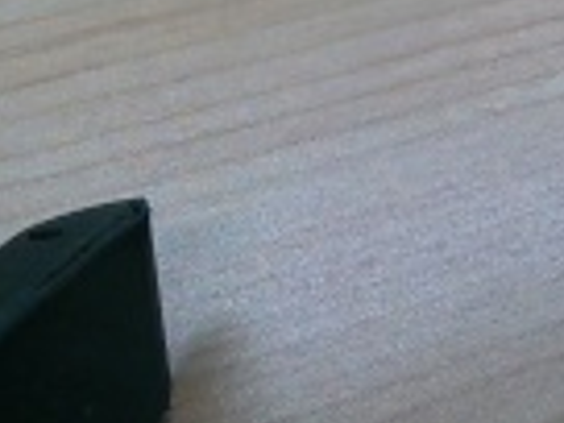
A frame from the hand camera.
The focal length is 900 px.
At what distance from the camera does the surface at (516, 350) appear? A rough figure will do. 99 millimetres
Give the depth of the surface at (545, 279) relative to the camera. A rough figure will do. 102 millimetres
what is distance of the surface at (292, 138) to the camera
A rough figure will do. 115 millimetres
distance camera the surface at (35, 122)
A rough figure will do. 123 millimetres
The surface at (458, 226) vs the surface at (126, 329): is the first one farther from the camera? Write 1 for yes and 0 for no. 1
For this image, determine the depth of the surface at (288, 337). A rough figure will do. 104 millimetres
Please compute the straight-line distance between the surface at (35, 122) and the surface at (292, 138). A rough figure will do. 33 millimetres
